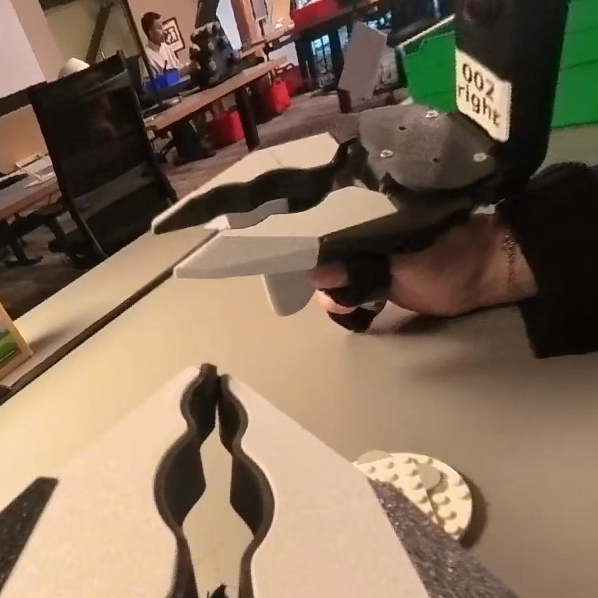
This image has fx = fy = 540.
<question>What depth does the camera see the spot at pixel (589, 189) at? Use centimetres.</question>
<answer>30.8 centimeters</answer>
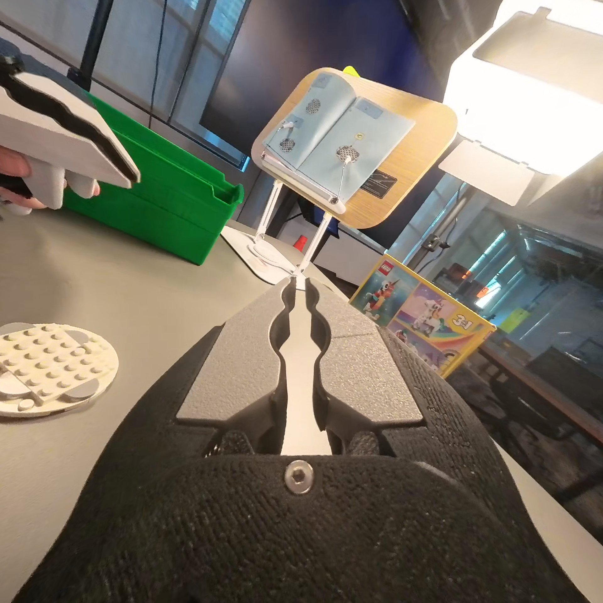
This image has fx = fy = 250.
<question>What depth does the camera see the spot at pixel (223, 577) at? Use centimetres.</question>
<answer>3.9 centimeters</answer>
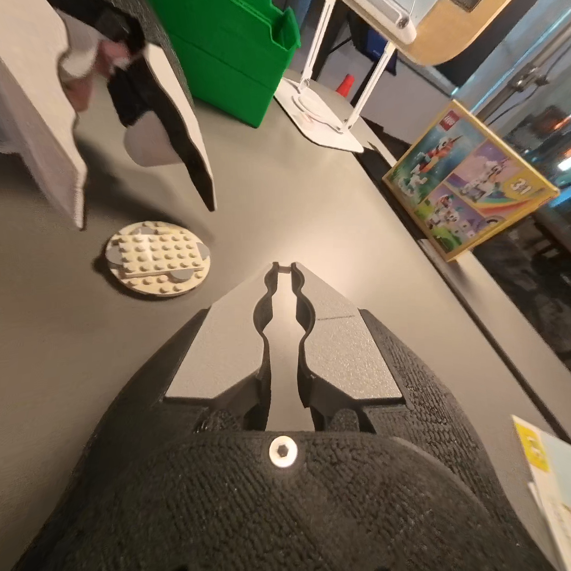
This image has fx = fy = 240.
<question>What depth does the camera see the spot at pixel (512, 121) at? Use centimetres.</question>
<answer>371.4 centimeters</answer>
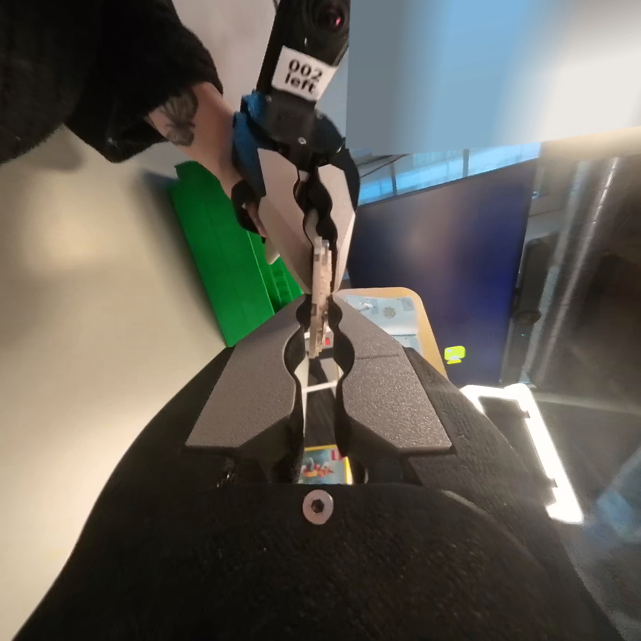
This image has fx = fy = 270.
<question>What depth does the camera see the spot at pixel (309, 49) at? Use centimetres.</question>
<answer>17.1 centimeters</answer>
